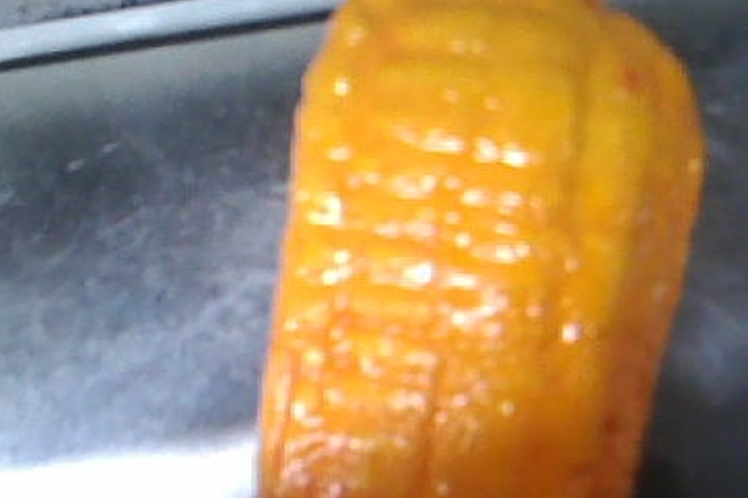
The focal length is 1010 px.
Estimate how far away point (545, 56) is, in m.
0.091
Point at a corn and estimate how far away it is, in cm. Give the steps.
Position in the image: (470, 361)
Edges: (267, 367), (647, 414)
Span in pixels = sqrt((647 - 267)^2 + (414 - 367)^2) = 383 px
Real span: about 3.6 cm
Depth = focal length * real span / span in pixels = 1010 * 3.6 / 383 = 9.5 cm
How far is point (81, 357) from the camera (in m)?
0.143
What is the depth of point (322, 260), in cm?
9.3
